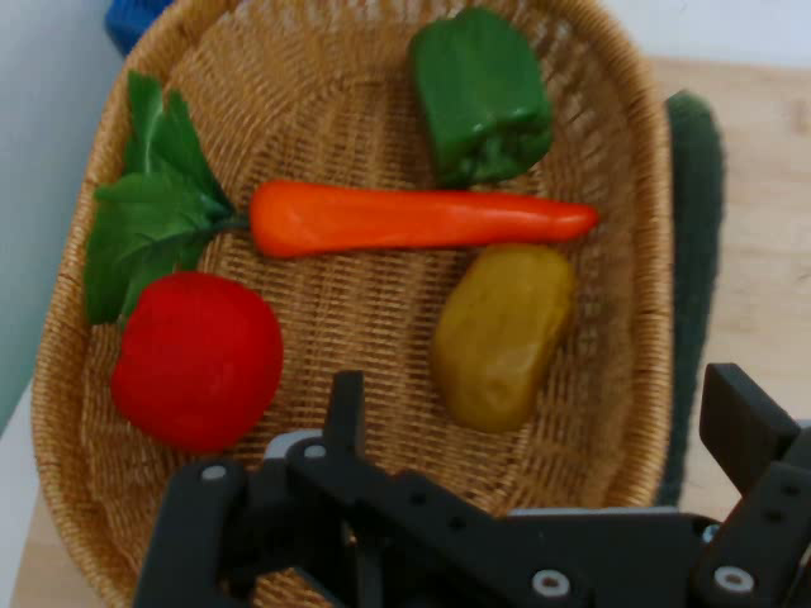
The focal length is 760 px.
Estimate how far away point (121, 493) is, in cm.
35.3
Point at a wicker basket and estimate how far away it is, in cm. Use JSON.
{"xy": [297, 89], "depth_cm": 44.6}
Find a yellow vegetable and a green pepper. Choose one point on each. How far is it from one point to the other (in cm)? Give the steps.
Yellow vegetable: pixel (504, 317), depth ≈ 34.6 cm
Green pepper: pixel (485, 104), depth ≈ 36.9 cm
Gap across the image ≈ 10.2 cm
Depth gap = 36.9 − 34.6 = 2.3 cm
Total distance = √(gap across the image² + depth gap²) = √(10.2² + 2.3²) = 10.5 cm
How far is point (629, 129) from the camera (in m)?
0.372
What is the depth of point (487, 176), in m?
0.395
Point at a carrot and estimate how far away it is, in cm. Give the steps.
Location: (299, 218)
Edges: (250, 219), (597, 219)
Size in the image = 597 − 250 = 347 px
Actual size ≈ 17.5 cm
Distance from the camera = focal length × actual size / size in the image = 760 × 17.5 / 347 = 38.3 cm
